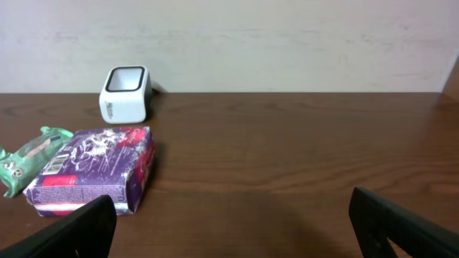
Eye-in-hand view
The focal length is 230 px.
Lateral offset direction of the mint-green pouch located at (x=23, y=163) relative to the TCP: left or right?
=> Left.
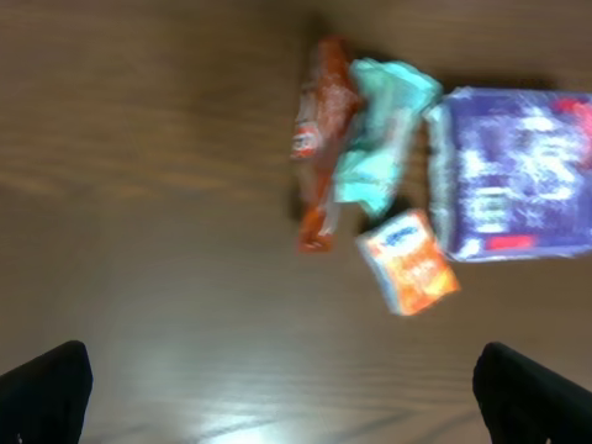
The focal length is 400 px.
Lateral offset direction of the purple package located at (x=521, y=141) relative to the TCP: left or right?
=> Right.
